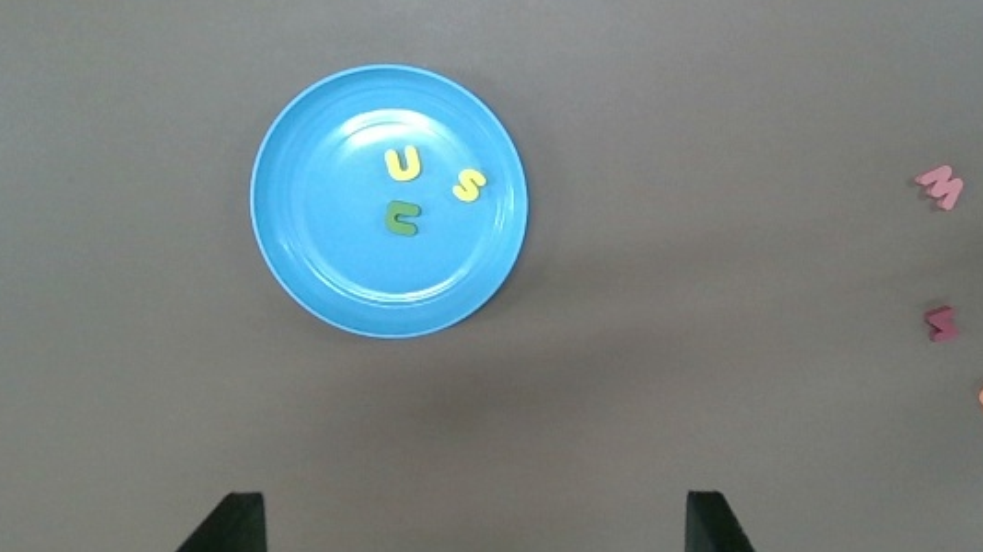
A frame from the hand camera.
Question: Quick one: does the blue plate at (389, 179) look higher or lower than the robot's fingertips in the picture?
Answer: higher

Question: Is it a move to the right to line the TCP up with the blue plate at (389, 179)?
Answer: no

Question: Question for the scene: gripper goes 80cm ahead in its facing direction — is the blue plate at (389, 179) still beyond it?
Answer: no

